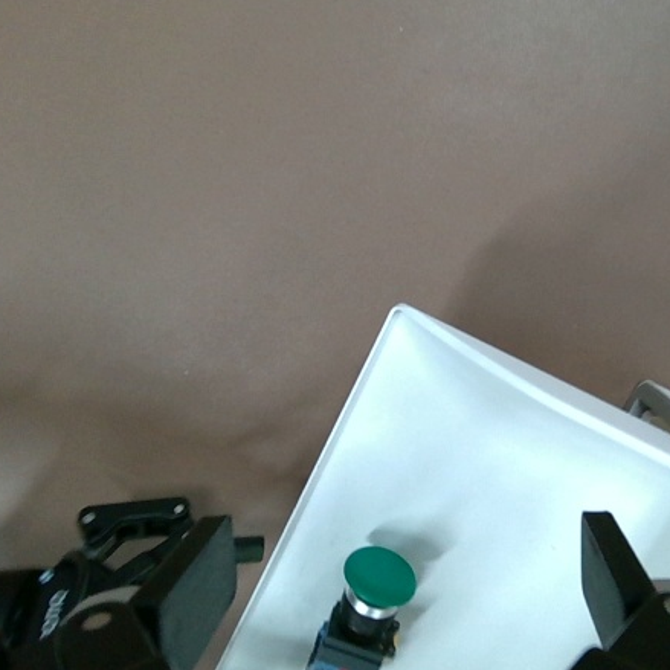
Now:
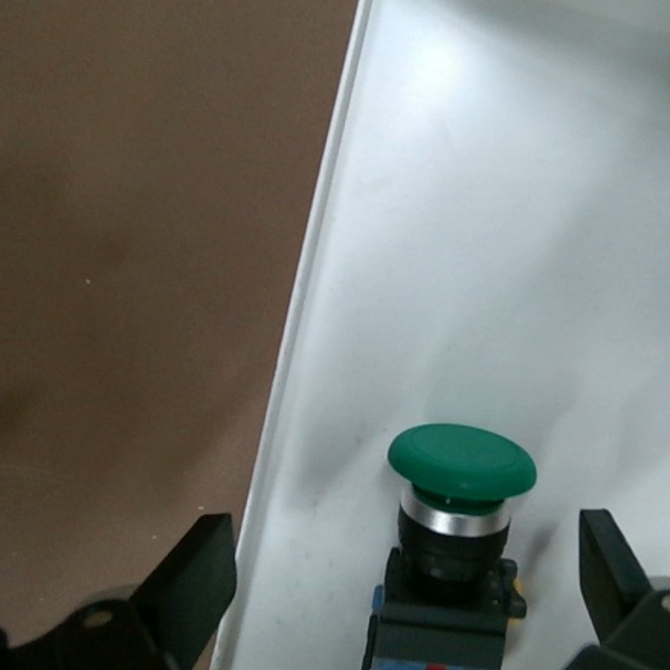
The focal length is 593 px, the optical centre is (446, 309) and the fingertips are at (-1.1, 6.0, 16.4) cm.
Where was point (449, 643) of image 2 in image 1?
[353, 662]
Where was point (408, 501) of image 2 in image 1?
[347, 591]
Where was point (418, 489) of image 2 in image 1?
[353, 590]
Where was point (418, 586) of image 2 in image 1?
[344, 632]
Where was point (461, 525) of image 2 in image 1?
[370, 611]
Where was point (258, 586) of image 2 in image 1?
[256, 616]
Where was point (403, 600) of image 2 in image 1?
[335, 636]
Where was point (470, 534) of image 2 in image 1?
[374, 616]
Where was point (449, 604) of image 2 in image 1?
[357, 644]
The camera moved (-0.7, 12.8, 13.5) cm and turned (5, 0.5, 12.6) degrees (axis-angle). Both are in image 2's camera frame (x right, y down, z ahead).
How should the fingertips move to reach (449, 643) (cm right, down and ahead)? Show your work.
In image 1: (353, 662)
Lens distortion: small
Corrected for the turn = (353, 662) rotated by (-5, -0.5, -12.6) degrees = (432, 750)
Disparity in y = 750 - 643 = 107 px
Pixels from centre = 750 - 309 = 441 px
Depth = (focal length × move down - pixels from centre × move ahead) / disparity = (593 × 12.8 - 441 × 13.5) / 107 = (7590.4 - 5953.5) / 107 = 1636.9 / 107 = 15.3 cm
Right of the camera = (x - centre x) × depth / focal length = (449 - 446) × 15.3 / 593 = 0.1 cm
Down from the camera = (y - centre y) × depth / focal length = (643 - 309) × 15.3 / 593 = 8.6 cm
Offset = (right, down, depth) - fingertips = (0.1, 8.6, 15.3) - (-1.1, 6.0, 16.4) = (1.2, 2.6, -1.1) cm
Between the fingers? no
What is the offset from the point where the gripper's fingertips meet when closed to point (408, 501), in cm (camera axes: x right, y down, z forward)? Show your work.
In image 1: (347, 591)
Lens distortion: small
Corrected for the turn = (347, 591) rotated by (-5, -0.5, -12.6) degrees = (410, 674)
Disparity in y = 674 - 501 = 173 px
Pixels from centre = 674 - 309 = 365 px
Depth = (focal length × move down - pixels from centre × move ahead) / disparity = (593 × 12.8 - 365 × 13.5) / 173 = (7590.4 - 4927.5) / 173 = 2662.9 / 173 = 15.4 cm
Right of the camera = (x - centre x) × depth / focal length = (408 - 446) × 15.4 / 593 = -1.0 cm
Down from the camera = (y - centre y) × depth / focal length = (501 - 309) × 15.4 / 593 = 5.0 cm
Offset = (right, down, depth) - fingertips = (-1.0, 5.0, 15.4) - (-1.1, 6.0, 16.4) = (0.1, -1.0, -1.0) cm
Between the fingers? maybe
